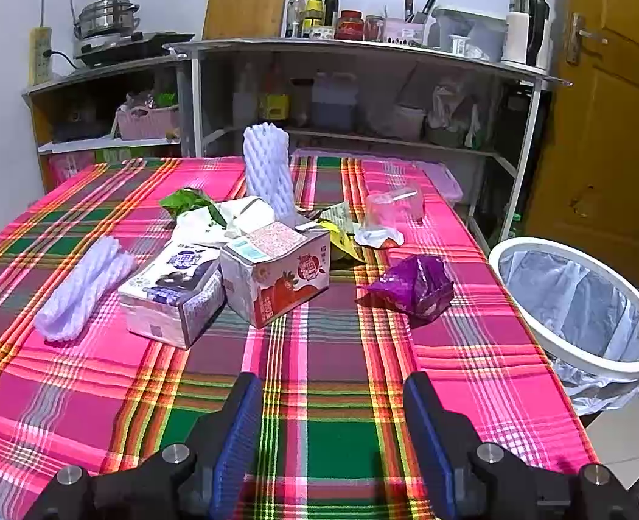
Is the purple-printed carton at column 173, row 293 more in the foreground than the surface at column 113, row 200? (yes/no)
Yes
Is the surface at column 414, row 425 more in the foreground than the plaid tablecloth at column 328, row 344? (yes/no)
Yes
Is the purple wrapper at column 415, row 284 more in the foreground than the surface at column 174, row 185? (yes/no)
Yes
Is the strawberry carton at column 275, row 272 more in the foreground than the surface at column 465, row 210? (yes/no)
Yes
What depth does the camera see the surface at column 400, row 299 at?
255 mm
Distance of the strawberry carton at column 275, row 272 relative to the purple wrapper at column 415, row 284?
95 mm
